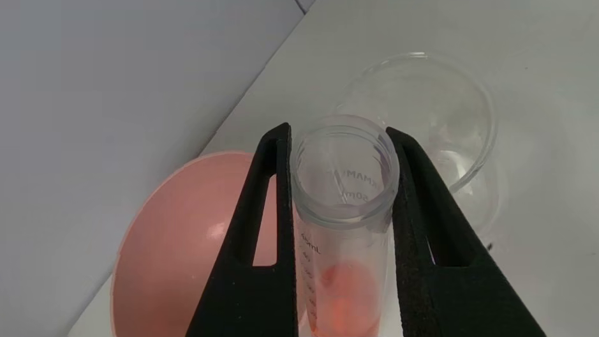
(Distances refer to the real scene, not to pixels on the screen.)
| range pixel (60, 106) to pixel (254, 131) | 15 cm |
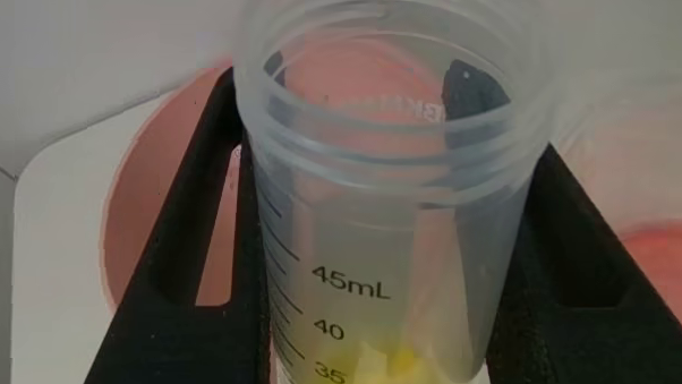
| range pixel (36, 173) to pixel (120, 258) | 16 cm |
